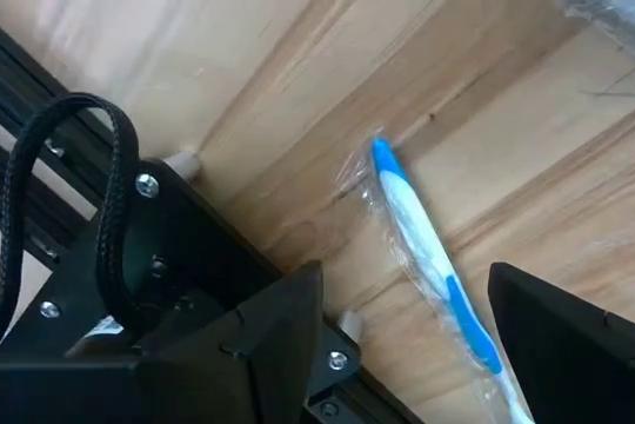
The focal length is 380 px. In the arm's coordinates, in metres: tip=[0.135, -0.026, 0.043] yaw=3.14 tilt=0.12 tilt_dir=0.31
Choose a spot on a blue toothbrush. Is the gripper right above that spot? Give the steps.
Blue toothbrush: at (405, 205)
Where the gripper would land: (409, 221)
Offset right in the picture ~ -0.002 m
Offset up in the picture ~ 0.007 m
Picture right, in the arm's axes = (cos(yaw), sin(yaw)) = (cos(3.14), sin(3.14)) = (-1.000, 0.002)
Picture up, in the arm's axes = (-sin(yaw), cos(yaw)) = (-0.002, -1.000)
Move = offset right * picture right + offset up * picture up = -0.002 * (-1.000, 0.002) + 0.007 * (-0.002, -1.000) = (0.002, -0.007) m
Goal = tip + move = (0.135, -0.026) + (0.002, -0.007) = (0.137, -0.033) m
Length of the move = sqrt(0.002**2 + (-0.007)**2) = 0.007 m
Lined up (within 0.02 m)? 0.007 < 0.02, so yes
